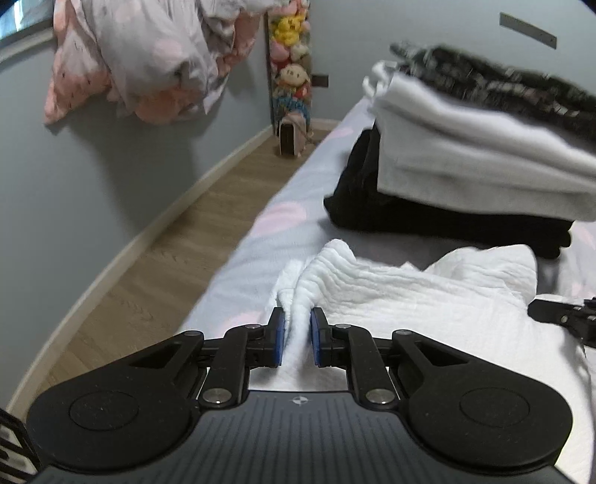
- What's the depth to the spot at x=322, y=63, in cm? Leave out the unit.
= 144.1
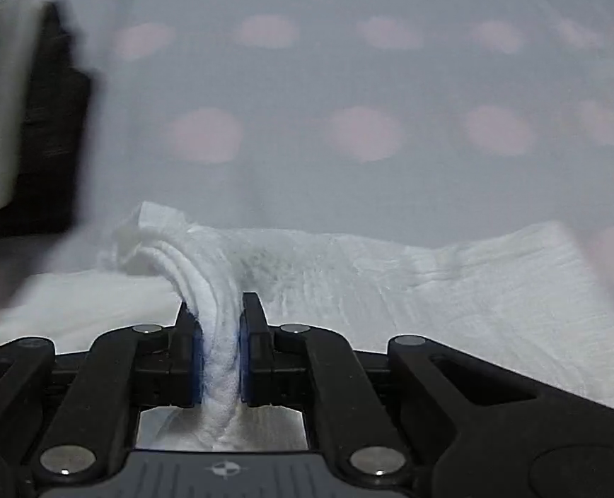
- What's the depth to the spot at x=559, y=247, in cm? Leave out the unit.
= 38.3
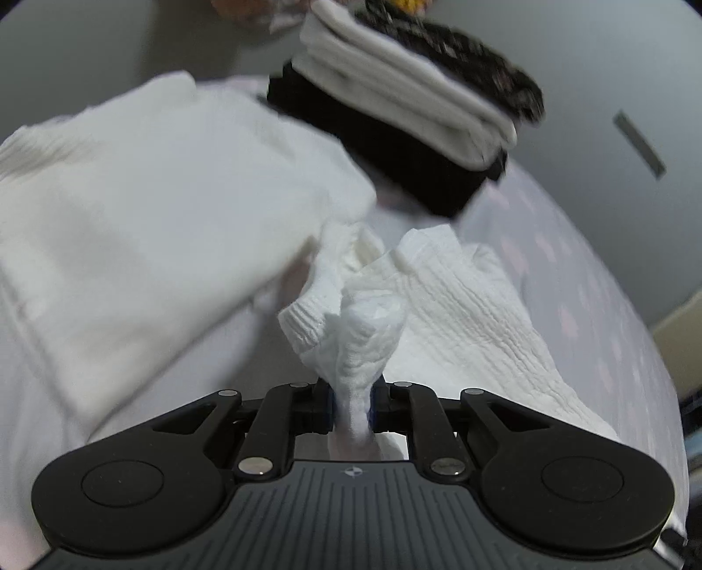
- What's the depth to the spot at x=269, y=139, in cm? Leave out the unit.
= 29.9
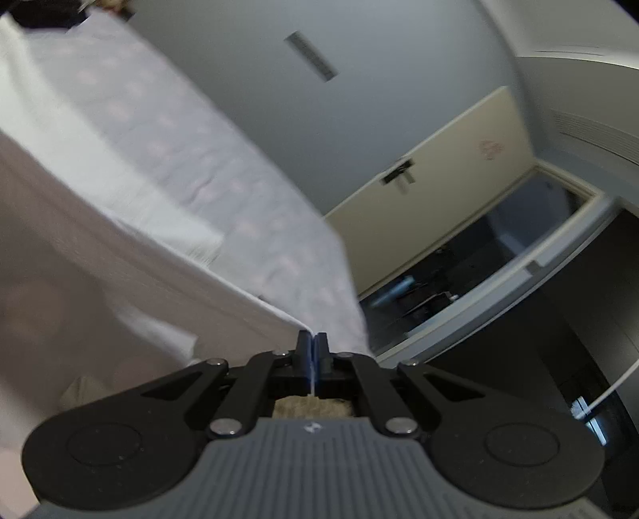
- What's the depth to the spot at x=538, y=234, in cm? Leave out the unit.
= 281.8
